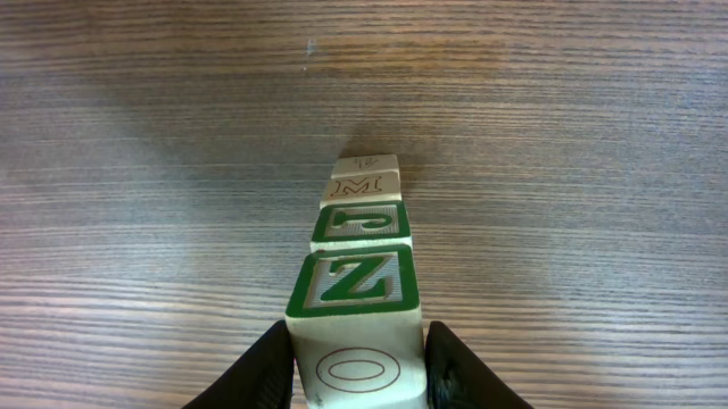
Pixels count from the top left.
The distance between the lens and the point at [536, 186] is 19.0 centimetres.
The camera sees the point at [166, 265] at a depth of 21.7 centimetres.
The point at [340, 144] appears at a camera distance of 18.7 centimetres.
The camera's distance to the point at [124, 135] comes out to 19.0 centimetres.
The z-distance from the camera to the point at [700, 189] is 18.7 centimetres.
